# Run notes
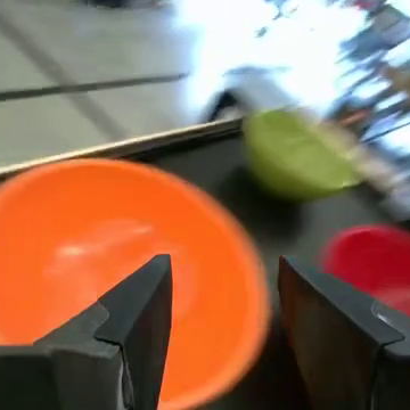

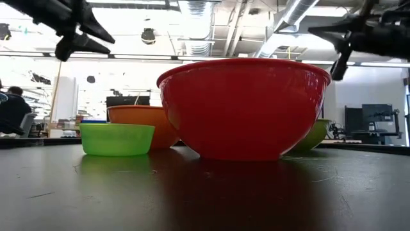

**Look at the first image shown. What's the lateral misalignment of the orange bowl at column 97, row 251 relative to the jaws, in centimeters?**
10.2 to the left

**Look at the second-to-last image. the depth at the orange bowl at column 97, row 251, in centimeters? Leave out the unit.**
36.0

